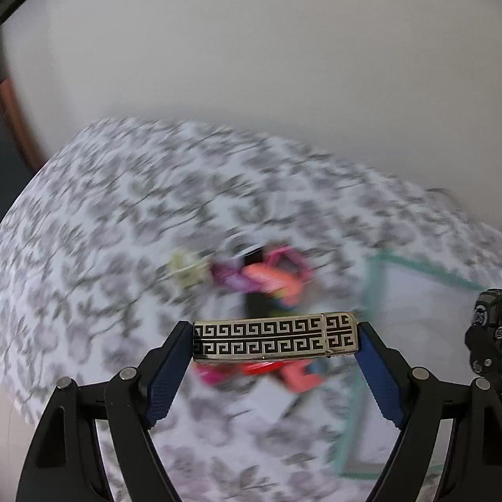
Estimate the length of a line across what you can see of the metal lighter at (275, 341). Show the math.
Real size ≈ 2.0 cm
Opposite edges: (274, 317), (277, 360)
Size in pixels = √((277 − 274)² + (360 − 317)²) = 43 px
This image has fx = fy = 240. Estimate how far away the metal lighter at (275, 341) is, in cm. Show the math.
Depth = focal length × real size / size in pixels = 240 × 2.0 / 43 = 11.2 cm
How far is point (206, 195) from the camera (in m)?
0.375
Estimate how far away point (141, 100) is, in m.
0.483
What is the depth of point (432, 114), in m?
0.331
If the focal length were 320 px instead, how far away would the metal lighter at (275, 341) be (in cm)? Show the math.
Depth = focal length × real size / size in pixels = 320 × 2.0 / 43 = 14.9 cm
